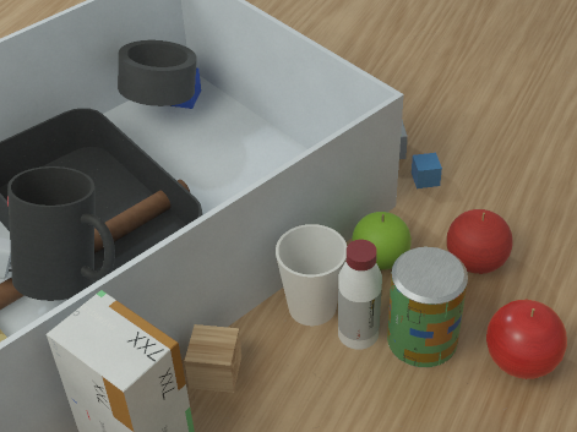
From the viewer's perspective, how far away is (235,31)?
3.894ft

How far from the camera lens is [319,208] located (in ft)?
3.30

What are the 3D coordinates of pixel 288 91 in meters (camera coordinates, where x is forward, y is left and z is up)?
(1.164, 0.000, 0.156)

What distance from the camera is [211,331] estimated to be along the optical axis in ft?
3.09

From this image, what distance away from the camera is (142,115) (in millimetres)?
1258

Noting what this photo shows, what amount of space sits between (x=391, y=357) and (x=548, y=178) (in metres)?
0.35

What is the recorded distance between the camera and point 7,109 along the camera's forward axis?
1153 millimetres

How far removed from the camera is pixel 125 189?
1152mm

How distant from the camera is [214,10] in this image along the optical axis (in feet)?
3.94

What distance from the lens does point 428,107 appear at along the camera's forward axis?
126.0 cm

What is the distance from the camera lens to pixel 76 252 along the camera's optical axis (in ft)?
3.00

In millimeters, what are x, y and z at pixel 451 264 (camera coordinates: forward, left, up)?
(908, -159, -48)

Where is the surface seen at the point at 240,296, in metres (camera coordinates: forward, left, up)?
(0.990, 0.050, -0.085)
